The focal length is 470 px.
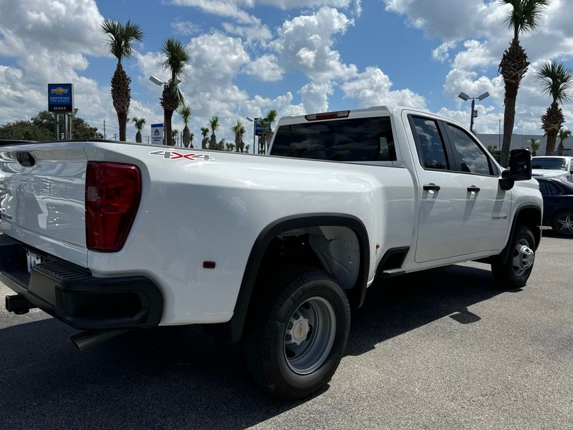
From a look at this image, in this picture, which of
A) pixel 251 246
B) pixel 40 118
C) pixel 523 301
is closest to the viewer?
pixel 251 246

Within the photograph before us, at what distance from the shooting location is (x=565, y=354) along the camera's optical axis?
13.0 ft

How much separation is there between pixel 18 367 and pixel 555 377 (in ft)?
12.9

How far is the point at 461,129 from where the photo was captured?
4902mm

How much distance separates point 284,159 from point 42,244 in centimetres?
157

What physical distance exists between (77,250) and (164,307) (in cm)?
55

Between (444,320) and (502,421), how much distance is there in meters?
1.92

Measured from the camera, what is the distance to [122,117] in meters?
21.6

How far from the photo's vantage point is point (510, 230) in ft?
18.1

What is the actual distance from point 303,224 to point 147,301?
1042 millimetres

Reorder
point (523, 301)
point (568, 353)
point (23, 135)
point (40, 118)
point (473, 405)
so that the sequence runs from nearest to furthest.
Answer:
point (473, 405), point (568, 353), point (523, 301), point (23, 135), point (40, 118)

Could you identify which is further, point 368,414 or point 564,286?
point 564,286

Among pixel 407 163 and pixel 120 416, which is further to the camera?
pixel 407 163

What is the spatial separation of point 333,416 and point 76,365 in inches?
76.4

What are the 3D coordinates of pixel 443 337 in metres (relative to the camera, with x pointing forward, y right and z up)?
(4.26, 1.42, -1.11)

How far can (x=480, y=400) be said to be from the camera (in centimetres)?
312

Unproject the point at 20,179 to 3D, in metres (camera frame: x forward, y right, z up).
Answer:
(3.03, -1.76, 0.24)

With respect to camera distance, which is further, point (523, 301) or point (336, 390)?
point (523, 301)

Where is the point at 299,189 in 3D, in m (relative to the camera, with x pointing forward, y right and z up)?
(2.86, 0.08, 0.16)

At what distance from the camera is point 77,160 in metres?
2.43

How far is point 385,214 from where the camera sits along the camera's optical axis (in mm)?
3644

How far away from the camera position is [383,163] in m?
4.11

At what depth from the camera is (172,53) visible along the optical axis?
72.0 ft
